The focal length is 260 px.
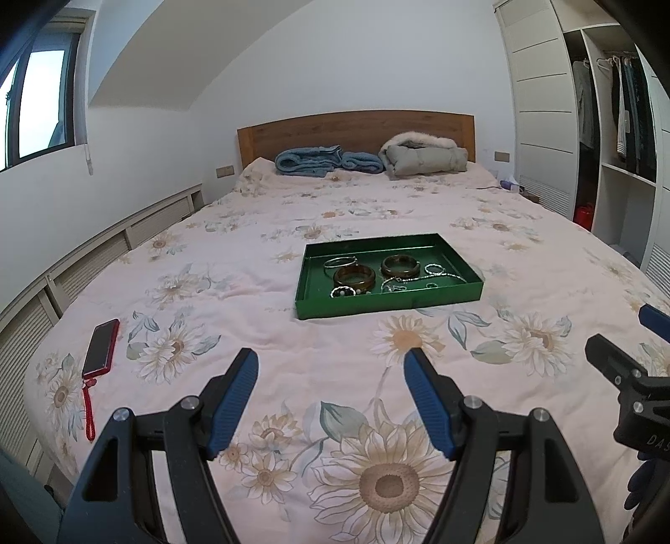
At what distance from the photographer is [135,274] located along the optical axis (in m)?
0.57

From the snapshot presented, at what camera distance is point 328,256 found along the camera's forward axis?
0.56 metres

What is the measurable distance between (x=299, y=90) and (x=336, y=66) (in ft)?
1.15

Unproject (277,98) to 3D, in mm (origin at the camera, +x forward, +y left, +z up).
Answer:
(1578, 423, 1414)

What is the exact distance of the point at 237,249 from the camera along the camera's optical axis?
2.214 feet

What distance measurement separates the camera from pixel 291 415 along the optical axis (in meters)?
0.25

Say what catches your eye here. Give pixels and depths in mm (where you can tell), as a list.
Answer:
- shallow green tray (390, 300): 370 mm
- pink sunflower quilt (293, 234): 718 mm
- silver chain (427, 277)
- silver bangle (340, 263)
- red case (101, 348)

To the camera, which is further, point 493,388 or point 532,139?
point 532,139

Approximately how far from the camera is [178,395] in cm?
27.2

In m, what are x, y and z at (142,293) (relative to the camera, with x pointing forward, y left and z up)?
(0.497, 0.456, -0.028)

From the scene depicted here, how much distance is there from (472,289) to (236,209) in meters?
1.07

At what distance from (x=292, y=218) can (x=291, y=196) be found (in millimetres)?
383

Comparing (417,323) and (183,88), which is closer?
(417,323)

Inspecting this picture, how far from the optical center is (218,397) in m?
0.08

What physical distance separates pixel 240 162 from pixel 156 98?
0.92 m

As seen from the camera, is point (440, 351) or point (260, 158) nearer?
point (440, 351)

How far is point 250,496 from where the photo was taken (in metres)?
0.17

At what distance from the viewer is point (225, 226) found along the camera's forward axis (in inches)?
35.04
